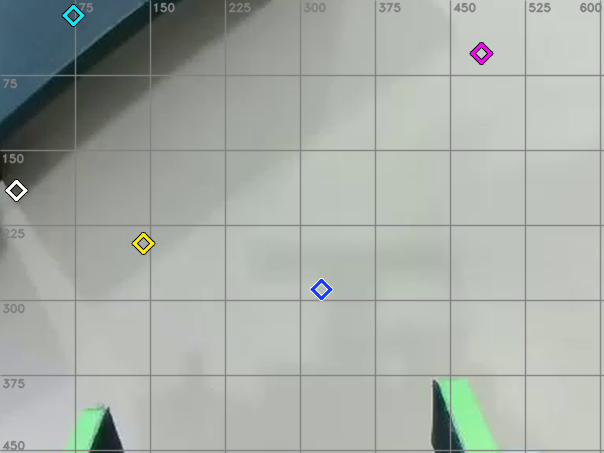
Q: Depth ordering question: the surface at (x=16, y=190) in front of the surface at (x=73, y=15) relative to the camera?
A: No.
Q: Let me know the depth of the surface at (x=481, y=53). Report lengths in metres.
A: 0.252 m.
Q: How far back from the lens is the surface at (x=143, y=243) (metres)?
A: 0.255 m.
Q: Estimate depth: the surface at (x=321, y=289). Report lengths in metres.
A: 0.245 m.
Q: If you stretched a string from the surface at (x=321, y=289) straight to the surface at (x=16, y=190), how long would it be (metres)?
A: 0.159 m.
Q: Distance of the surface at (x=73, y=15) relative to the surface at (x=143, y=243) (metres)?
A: 0.106 m.
